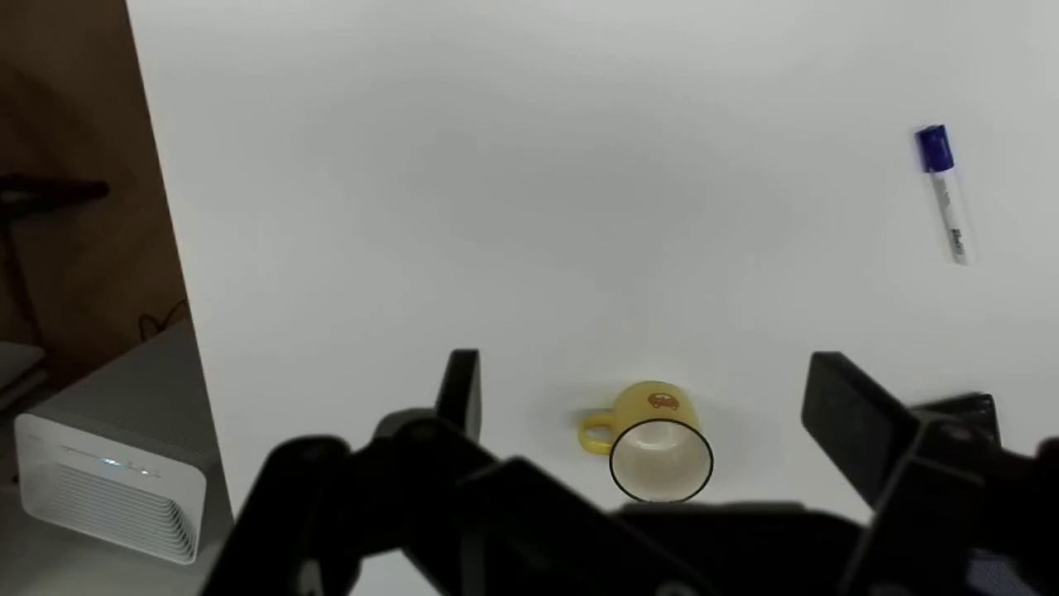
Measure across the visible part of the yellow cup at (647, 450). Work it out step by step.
True size: about 9.9 cm
Edge pixels: (612, 476), (696, 415)
Apparent size = sqrt((696 - 612)^2 + (476 - 415)^2) = 104 px
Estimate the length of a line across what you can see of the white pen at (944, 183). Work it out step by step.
True size: about 13.1 cm
Edge pixels: (929, 126), (966, 264)
Apparent size = sqrt((966 - 929)^2 + (264 - 126)^2) = 143 px
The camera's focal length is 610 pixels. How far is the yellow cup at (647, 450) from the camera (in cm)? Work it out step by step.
Distance = focal length * true size / apparent size = 610 * 9.9 / 104 = 58.1 cm
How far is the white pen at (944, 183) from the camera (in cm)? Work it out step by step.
Distance = focal length * true size / apparent size = 610 * 13.1 / 143 = 55.9 cm
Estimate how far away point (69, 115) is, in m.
1.560
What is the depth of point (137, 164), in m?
1.586
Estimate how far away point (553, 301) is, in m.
0.614
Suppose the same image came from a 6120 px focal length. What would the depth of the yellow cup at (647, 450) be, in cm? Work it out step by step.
Distance = focal length * true size / apparent size = 6120 * 9.9 / 104 = 582.6 cm
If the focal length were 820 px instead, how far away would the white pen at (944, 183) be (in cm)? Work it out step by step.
Distance = focal length * true size / apparent size = 820 * 13.1 / 143 = 75.1 cm
